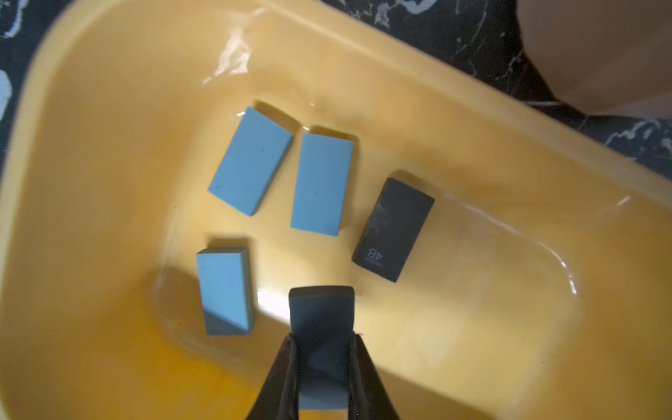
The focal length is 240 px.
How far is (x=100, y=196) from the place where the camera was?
84mm

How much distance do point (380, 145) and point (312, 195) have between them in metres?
0.039

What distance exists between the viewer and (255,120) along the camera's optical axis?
0.110m

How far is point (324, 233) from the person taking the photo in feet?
0.387

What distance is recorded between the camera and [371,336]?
0.435ft

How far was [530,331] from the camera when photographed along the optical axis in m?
0.129

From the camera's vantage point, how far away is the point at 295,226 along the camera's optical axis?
11.7 centimetres

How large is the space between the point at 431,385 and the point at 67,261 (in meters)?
0.178

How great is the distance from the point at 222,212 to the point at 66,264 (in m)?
0.058

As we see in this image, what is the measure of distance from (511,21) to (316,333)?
16.1 centimetres

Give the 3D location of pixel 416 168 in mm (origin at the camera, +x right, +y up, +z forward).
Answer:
(43, 20, 114)

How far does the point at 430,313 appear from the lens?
0.130 m

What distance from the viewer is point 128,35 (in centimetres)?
6.5

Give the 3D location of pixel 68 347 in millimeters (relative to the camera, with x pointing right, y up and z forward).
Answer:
(-98, -47, 89)

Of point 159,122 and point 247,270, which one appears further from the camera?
point 247,270

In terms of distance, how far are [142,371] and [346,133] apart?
0.143 meters

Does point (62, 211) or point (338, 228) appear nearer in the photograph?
point (62, 211)

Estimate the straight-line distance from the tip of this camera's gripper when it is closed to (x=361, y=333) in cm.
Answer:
4.4

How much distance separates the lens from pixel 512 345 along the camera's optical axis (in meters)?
0.131

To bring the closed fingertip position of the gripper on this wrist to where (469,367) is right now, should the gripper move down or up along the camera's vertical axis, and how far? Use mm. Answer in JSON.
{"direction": "down", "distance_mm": 31}

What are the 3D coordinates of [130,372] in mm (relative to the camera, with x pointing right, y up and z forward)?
(-90, -68, 107)

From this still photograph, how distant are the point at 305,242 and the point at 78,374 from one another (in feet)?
0.334

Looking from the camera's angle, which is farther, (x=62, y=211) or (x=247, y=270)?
(x=247, y=270)

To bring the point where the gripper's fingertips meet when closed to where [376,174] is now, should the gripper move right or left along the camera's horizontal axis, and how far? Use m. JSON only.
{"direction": "right", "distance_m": 0.024}

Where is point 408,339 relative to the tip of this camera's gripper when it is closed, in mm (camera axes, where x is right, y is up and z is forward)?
(45, -16, 37)
